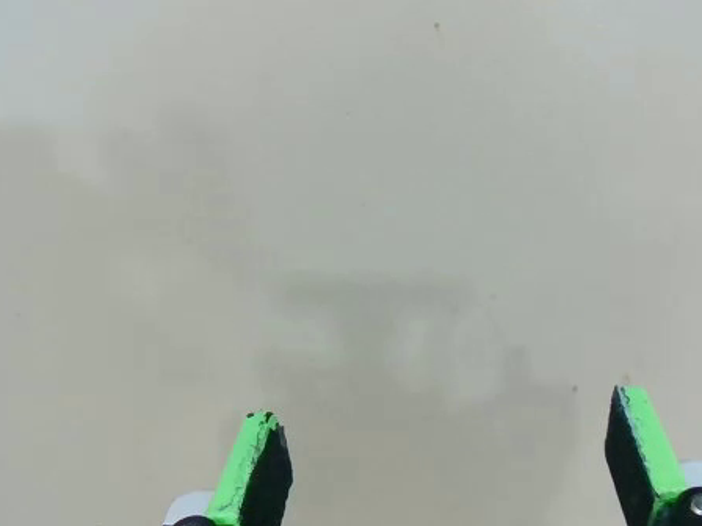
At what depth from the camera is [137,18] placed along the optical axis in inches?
10.82

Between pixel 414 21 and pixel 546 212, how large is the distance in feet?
0.388

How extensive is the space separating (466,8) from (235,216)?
0.526 feet

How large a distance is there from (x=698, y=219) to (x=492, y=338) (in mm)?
133

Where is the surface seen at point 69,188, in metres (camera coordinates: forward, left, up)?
(0.262, 0.142, 0.038)

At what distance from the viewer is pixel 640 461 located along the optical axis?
0.316 ft

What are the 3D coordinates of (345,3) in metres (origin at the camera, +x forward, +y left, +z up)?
(0.276, 0.004, 0.135)

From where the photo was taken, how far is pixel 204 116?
26.8 cm

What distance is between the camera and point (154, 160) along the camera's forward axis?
26.4cm

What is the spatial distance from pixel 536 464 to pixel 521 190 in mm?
132

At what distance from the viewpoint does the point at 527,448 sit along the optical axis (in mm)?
248

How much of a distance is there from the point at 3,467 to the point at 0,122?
183 mm

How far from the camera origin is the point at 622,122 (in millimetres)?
269

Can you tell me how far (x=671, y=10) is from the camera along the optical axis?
27.9 cm

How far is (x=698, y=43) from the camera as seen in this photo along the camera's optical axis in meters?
0.276

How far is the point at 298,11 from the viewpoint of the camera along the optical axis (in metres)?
0.275

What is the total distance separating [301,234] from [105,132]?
0.378ft

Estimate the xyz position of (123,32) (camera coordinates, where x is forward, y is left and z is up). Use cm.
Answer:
(27.4, 12.4, 12.4)
